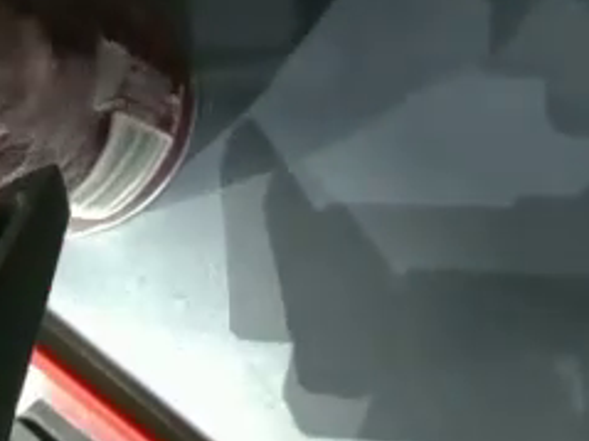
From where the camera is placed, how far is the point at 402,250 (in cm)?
19.7

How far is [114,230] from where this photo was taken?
0.670 feet

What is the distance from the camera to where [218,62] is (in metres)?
0.209

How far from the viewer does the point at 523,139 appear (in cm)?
19.6

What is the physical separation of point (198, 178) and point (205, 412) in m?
0.058

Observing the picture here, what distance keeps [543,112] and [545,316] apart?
0.050 metres

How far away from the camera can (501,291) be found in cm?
19.2

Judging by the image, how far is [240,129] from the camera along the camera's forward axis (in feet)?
0.676

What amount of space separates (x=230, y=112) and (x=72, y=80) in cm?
7.2

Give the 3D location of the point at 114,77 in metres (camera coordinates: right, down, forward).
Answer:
(-0.034, -0.027, 0.156)

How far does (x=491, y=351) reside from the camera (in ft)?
0.625

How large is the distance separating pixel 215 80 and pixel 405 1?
0.173 feet

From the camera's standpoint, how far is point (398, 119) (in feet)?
0.660

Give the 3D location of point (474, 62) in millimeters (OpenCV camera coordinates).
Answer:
(45, -40, 201)

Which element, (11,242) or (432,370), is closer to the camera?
(11,242)

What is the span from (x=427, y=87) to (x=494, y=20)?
24 millimetres

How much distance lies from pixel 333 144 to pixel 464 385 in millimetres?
67

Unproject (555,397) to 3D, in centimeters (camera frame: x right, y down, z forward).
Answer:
(6.1, 4.2, 18.6)

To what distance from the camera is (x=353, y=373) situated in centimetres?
19.5

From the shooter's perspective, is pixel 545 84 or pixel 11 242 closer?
pixel 11 242
